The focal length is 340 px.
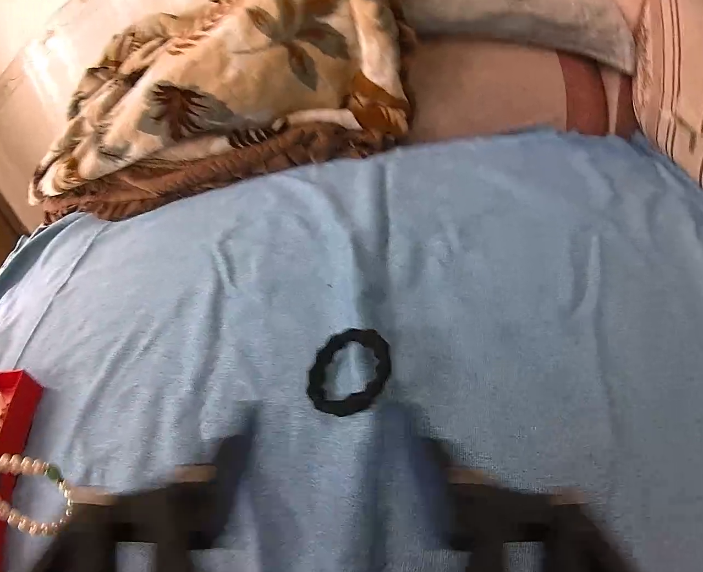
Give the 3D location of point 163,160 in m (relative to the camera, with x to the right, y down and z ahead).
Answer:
(-0.277, -0.197, 0.429)

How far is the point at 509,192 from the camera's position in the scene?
0.307 meters

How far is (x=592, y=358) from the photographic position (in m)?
0.175

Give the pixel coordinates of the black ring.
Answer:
(349,372)

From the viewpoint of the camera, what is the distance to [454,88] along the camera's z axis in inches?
15.52

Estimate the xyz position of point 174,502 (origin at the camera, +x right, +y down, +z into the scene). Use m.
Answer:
(-0.041, 0.050, 0.059)

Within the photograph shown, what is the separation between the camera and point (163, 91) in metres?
0.348

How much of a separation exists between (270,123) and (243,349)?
0.317 m

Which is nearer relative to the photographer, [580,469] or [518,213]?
[580,469]

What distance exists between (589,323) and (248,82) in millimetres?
428

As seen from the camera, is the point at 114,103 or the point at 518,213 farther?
the point at 114,103

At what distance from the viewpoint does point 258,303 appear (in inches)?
10.45

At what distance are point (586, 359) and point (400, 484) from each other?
0.140 m

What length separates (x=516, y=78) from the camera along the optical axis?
37.3cm

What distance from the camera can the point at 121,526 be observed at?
0.048m

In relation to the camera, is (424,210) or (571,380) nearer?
(571,380)

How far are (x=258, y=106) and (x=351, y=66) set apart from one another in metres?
0.129

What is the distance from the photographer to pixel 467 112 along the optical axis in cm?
41.2
